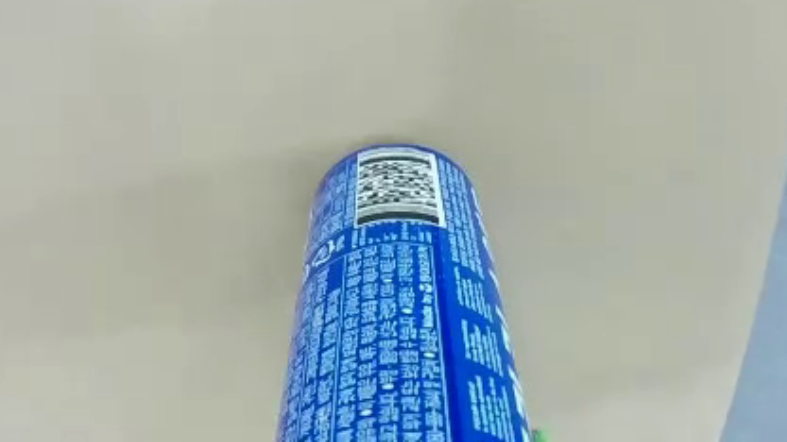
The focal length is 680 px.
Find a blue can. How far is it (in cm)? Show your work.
Pixel: (396, 352)
Opposite edges: (284, 401), (525, 409)
Size in the image = √((525 − 284)² + (409 − 401)²) = 241 px
Real size ≈ 5.3 cm
Depth = focal length × real size / size in the image = 680 × 5.3 / 241 = 15.0 cm
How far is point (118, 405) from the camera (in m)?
0.262
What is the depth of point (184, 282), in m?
0.232
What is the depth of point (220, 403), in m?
0.267
